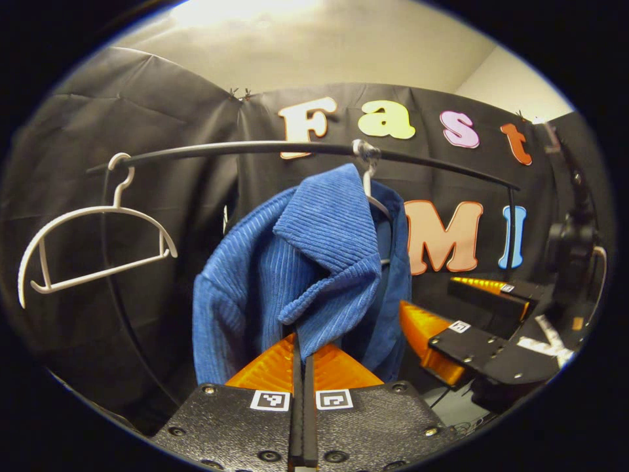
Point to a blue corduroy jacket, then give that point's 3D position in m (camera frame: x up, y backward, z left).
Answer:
(278,275), at (-0.030, -0.133, 0.024)

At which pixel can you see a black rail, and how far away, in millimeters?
[251,148], 225 millimeters

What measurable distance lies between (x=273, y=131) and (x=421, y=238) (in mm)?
769

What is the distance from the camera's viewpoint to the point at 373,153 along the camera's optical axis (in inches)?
10.06

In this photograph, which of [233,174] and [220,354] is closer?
[220,354]

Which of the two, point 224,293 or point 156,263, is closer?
point 224,293

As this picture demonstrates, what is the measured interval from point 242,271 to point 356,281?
72 mm

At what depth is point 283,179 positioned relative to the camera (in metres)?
0.792

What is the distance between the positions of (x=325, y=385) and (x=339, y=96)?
40.16 inches

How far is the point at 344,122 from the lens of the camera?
2.344ft

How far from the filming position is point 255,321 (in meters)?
0.133

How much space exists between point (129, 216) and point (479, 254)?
46.18 inches

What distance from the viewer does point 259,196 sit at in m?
0.817

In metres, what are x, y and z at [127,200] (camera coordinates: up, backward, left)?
(0.114, -0.390, 0.504)

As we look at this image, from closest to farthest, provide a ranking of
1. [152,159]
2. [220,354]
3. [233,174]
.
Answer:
[220,354] < [152,159] < [233,174]

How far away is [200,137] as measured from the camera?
635 mm

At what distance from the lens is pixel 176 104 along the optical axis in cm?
48.1

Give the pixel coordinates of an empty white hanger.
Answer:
(94, 239)

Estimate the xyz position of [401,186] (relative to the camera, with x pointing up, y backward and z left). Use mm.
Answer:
(193, -659, -300)

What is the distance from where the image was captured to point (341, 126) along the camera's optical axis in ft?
2.355
